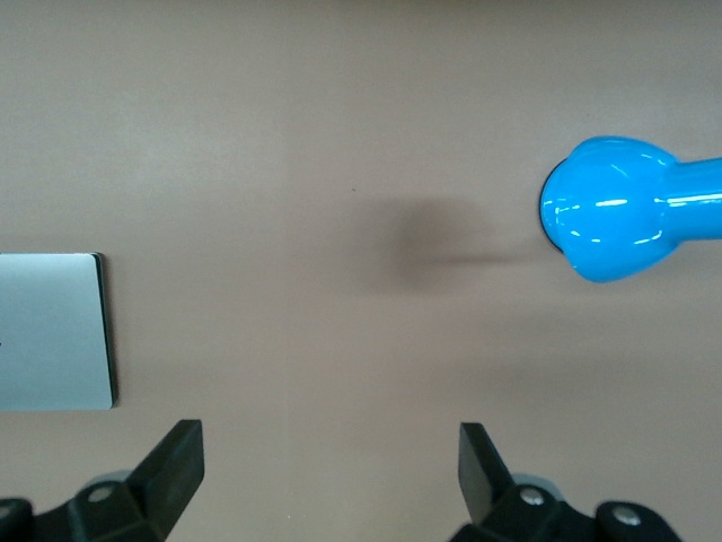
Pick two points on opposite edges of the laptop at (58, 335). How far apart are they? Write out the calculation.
Real span ≈ 20.9 cm
Edge pixels: (58, 254), (58, 409)
Apparent span = 409 - 254 = 155 px
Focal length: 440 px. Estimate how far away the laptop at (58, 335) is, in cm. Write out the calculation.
Depth = focal length × real span / apparent span = 440 × 20.9 / 155 = 59.3 cm
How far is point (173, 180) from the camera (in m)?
0.554
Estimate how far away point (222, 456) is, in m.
0.603
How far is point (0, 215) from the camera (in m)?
0.557
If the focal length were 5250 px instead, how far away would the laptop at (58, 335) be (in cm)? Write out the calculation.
Depth = focal length × real span / apparent span = 5250 × 20.9 / 155 = 707.9 cm
